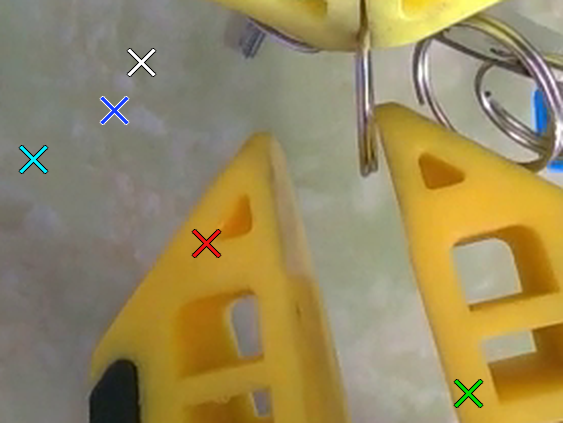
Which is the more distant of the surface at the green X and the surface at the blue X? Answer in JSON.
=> {"value": "surface at the blue X"}
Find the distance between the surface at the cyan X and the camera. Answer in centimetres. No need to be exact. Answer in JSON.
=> {"value_cm": 29}
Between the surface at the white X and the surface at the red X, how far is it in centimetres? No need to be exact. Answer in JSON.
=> {"value_cm": 19}
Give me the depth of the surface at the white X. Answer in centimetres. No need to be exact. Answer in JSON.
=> {"value_cm": 28}
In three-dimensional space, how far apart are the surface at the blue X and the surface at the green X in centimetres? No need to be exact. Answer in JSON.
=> {"value_cm": 22}
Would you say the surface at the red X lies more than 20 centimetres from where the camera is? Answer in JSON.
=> {"value": false}
